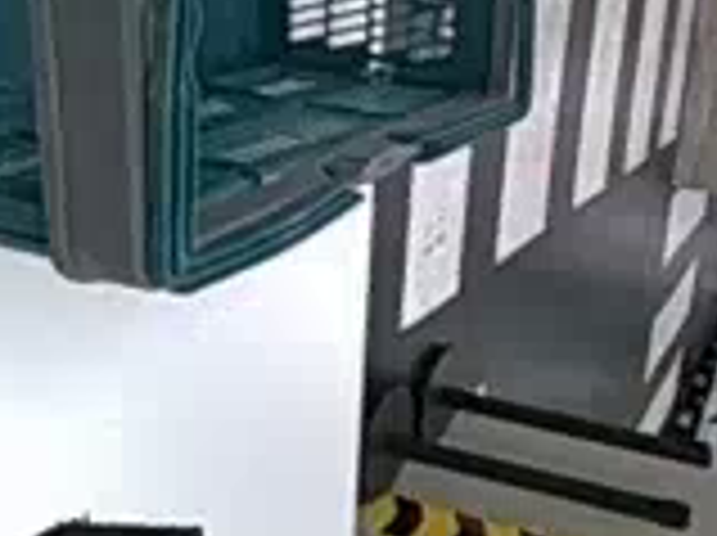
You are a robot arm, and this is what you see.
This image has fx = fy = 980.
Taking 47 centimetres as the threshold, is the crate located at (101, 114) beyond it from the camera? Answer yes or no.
No
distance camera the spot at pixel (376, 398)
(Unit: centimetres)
About 275 centimetres
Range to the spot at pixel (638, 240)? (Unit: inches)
About 226 inches
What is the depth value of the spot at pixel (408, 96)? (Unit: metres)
About 0.53 metres
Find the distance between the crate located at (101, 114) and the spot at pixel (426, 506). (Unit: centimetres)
About 260 centimetres
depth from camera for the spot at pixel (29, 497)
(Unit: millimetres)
About 506 millimetres
